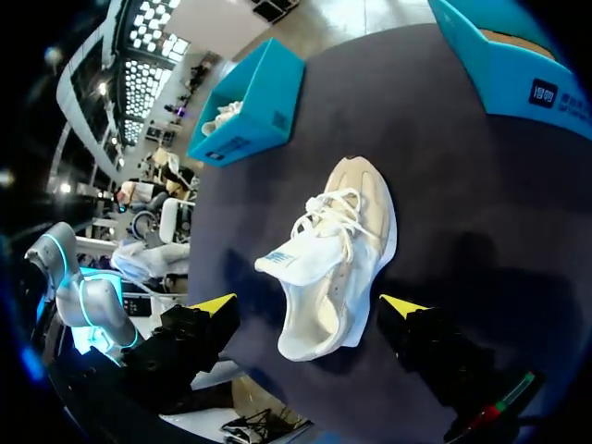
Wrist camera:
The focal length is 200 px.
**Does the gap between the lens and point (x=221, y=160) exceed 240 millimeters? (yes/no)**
yes

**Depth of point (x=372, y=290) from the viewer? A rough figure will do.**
approximately 265 millimeters

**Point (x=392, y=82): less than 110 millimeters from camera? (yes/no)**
no

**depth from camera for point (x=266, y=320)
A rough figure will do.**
approximately 396 millimeters

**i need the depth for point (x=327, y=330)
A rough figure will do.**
approximately 233 millimeters

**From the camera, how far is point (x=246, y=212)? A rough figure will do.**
approximately 487 millimeters

